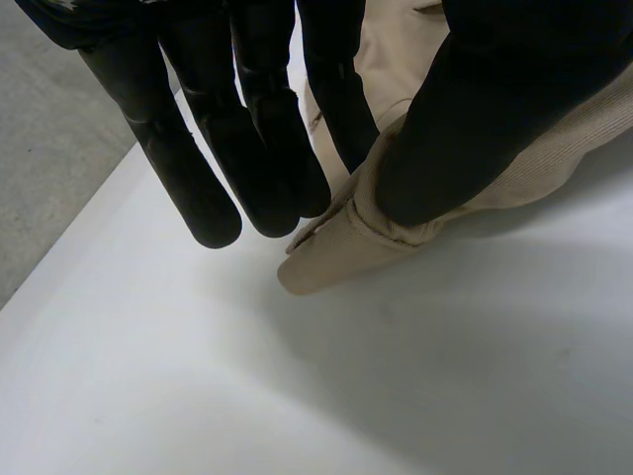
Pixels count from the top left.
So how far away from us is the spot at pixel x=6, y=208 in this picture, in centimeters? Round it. The camera is separated from the spot at pixel x=6, y=208 by 47cm.
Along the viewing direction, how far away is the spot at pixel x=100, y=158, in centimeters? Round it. The camera is separated from the spot at pixel x=100, y=158 by 53cm.
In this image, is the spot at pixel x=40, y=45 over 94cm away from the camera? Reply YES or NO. NO.
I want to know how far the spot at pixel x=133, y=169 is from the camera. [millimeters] The range from the camera to the spot at pixel x=133, y=169 is 496mm.
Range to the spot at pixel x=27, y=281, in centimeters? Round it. Relative to the camera, the spot at pixel x=27, y=281 sits at a depth of 47cm.
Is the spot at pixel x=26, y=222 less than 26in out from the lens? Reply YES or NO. YES.
